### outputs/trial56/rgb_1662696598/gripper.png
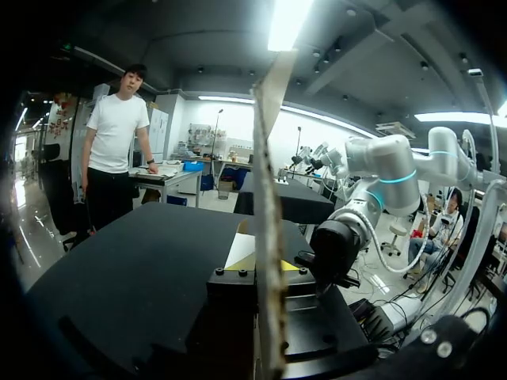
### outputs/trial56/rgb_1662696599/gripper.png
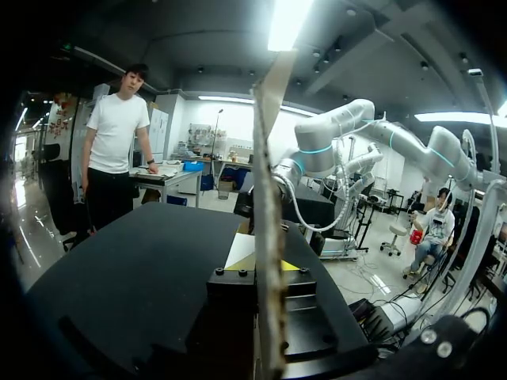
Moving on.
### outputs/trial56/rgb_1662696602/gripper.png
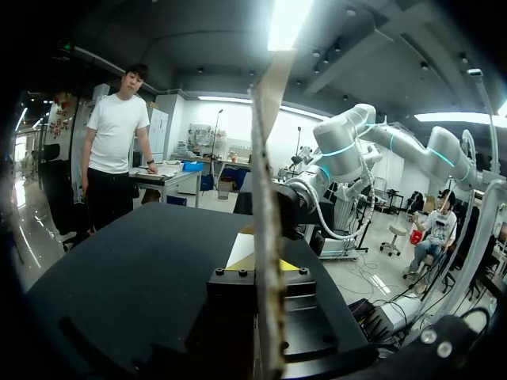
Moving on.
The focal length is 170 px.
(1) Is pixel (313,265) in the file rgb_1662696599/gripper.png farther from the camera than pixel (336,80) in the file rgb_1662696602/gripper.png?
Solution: no
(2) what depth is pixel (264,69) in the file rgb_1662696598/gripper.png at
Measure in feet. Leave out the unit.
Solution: 10.8
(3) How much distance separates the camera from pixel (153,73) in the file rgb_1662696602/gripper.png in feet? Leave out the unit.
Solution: 7.7
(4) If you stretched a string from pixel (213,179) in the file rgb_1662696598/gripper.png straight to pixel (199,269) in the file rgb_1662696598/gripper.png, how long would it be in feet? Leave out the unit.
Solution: 12.9
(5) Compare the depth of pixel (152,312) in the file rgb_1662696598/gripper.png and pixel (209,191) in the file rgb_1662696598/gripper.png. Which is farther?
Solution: pixel (209,191) in the file rgb_1662696598/gripper.png
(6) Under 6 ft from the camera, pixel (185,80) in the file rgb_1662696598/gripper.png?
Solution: no
